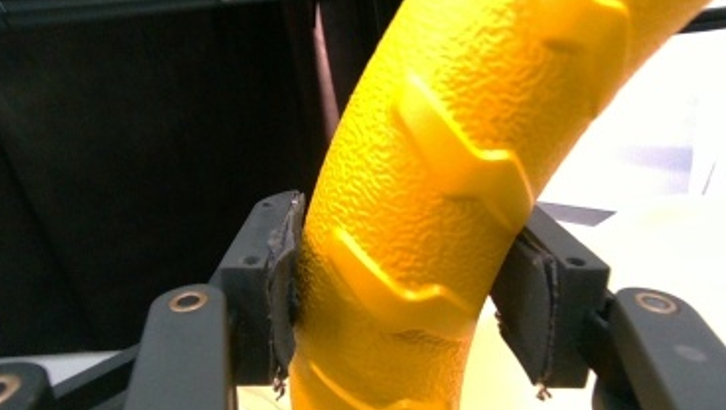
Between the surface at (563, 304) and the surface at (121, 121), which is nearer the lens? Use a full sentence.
Comparing the surface at (121, 121) and the surface at (563, 304), the smaller distance from the camera belongs to the surface at (563, 304).
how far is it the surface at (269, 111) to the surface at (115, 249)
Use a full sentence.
The distance from the surface at (269, 111) to the surface at (115, 249) is 55.0 cm.
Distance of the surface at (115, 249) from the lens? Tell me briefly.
The depth of the surface at (115, 249) is 101.8 cm.
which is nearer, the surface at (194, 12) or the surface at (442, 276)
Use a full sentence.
Of the surface at (194, 12) and the surface at (442, 276), the one in front from the camera's view is the surface at (442, 276).
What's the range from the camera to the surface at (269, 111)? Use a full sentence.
In camera coordinates, the surface at (269, 111) has a depth of 125.0 cm.
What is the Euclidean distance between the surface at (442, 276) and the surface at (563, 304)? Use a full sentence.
Measured in 3D, the distance from the surface at (442, 276) to the surface at (563, 304) is 2.0 cm.
